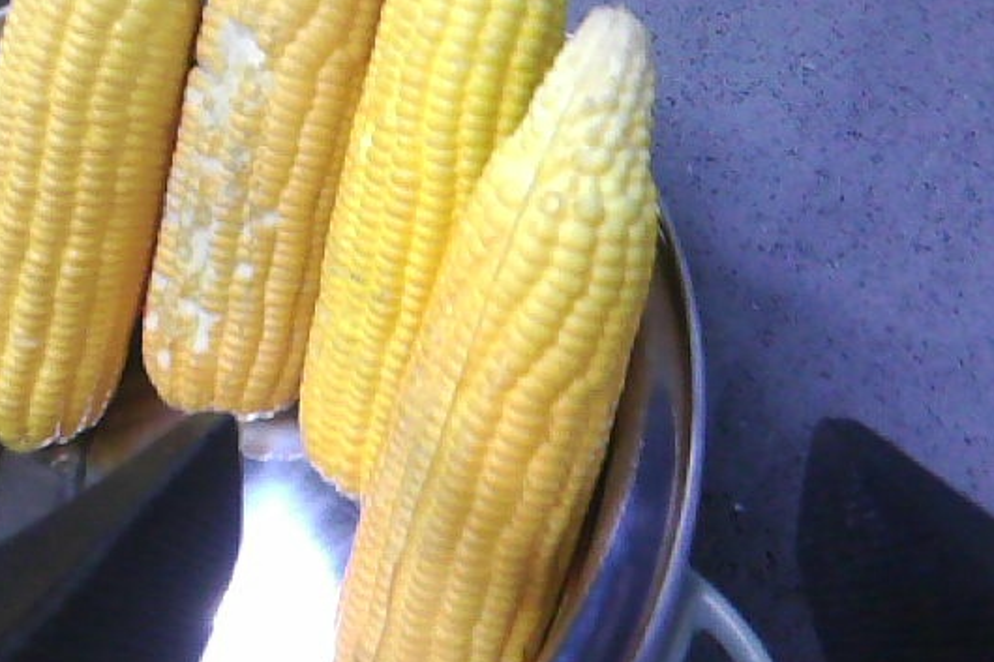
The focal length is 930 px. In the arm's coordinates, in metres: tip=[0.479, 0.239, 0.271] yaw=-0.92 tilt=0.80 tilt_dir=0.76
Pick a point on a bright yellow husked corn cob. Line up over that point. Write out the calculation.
Bright yellow husked corn cob: at (81, 107)
Where the gripper would land: (566, 561)
Error right in the image ~ -0.114 m
Error up in the image ~ 0.102 m
Image right, in the arm's axes = (cos(yaw), sin(yaw)) = (cos(-0.92), sin(-0.92)) = (0.606, -0.796)
Image up, in the arm's axes = (-sin(yaw), cos(yaw)) = (0.796, 0.606)
Move = error right * image right + error up * image up = -0.114 * (0.606, -0.796) + 0.102 * (0.796, 0.606) = (0.012, 0.153) m
Goal = tip + move = (0.479, 0.239) + (0.012, 0.153) = (0.491, 0.392) m
Distance to move = sqrt(0.012**2 + 0.153**2) = 0.153 m
Lined up to begin with (within 0.02 m)? 0.153 >= 0.02, so no
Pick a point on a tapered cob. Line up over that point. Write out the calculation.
Tapered cob: at (473, 23)
Where the gripper would land: (566, 561)
Error right in the image ~ -0.016 m
Error up in the image ~ 0.105 m
Image right, in the arm's axes = (cos(yaw), sin(yaw)) = (cos(-0.92), sin(-0.92)) = (0.606, -0.796)
Image up, in the arm's axes = (-sin(yaw), cos(yaw)) = (0.796, 0.606)
Move = error right * image right + error up * image up = -0.016 * (0.606, -0.796) + 0.105 * (0.796, 0.606) = (0.074, 0.076) m
Goal = tip + move = (0.479, 0.239) + (0.074, 0.076) = (0.553, 0.315) m
Distance to move = sqrt(0.074**2 + 0.076**2) = 0.106 m
Lined up to begin with (within 0.02 m)? 0.106 >= 0.02, so no
